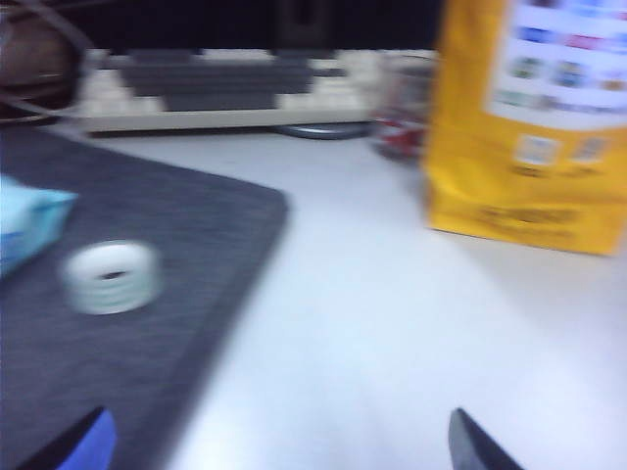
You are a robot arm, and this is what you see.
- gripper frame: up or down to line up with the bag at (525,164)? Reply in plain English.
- The gripper should go down.
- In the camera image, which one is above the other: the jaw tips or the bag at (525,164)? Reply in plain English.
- The bag at (525,164) appears above the jaw tips in the camera image.
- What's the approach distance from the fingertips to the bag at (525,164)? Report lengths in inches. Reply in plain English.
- Around 9.3 inches to go.
